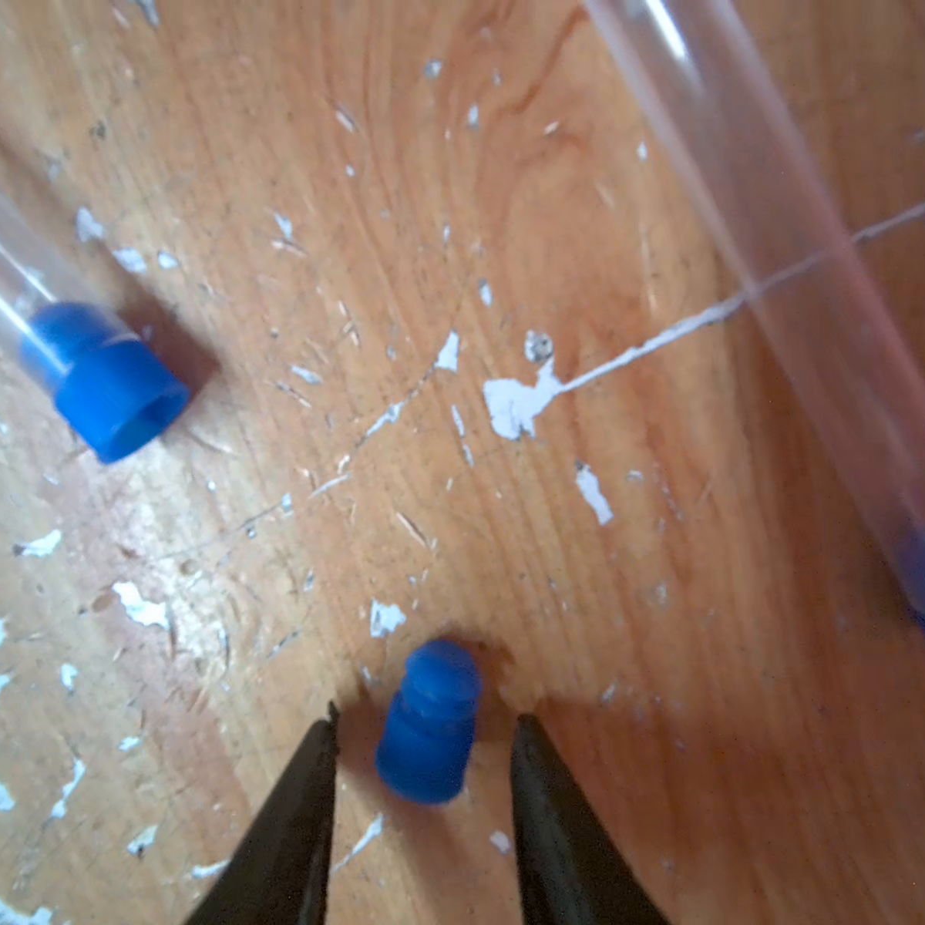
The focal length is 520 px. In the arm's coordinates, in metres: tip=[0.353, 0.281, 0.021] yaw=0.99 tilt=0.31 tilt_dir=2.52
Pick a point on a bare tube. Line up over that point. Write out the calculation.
Bare tube: pixel (691, 62)
Going straight down, the gripper lands at: (429, 746)
Error right in the picture ~ 0.040 m
Error up in the picture ~ 0.108 m
Picture right, in the arm's axes = (cos(yaw), sin(yaw)) = (cos(0.99), sin(0.99)) = (0.549, 0.836)
Picture up, in the arm's axes = (-sin(yaw), cos(yaw)) = (-0.836, 0.549)
Move = error right * picture right + error up * picture up = 0.040 * (0.549, 0.836) + 0.108 * (-0.836, 0.549) = (-0.068, 0.093) m
Target = tip + move = (0.353, 0.281) + (-0.068, 0.093) = (0.285, 0.374) m
Length of the move = sqrt((-0.068)**2 + 0.093**2) = 0.115 m
Lined up before moving (within 0.02 m)? 0.115 >= 0.02, so no
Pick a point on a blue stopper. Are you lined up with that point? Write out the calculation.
Blue stopper: pixel (428, 734)
Going straight down, the gripper lands at: (429, 746)
Error right in the picture ~ 0.000 m
Error up in the picture ~ 0.008 m
Picture right, in the arm's axes = (cos(yaw), sin(yaw)) = (cos(0.99), sin(0.99)) = (0.549, 0.836)
Picture up, in the arm's axes = (-sin(yaw), cos(yaw)) = (-0.836, 0.549)
Move = error right * picture right + error up * picture up = 0.000 * (0.549, 0.836) + 0.008 * (-0.836, 0.549) = (-0.007, 0.004) m
Target = tip + move = (0.353, 0.281) + (-0.007, 0.004) = (0.346, 0.285) m
Length of the move = sqrt((-0.007)**2 + 0.004**2) = 0.008 m
Lined up (within 0.02 m)? 0.008 < 0.02, so yes
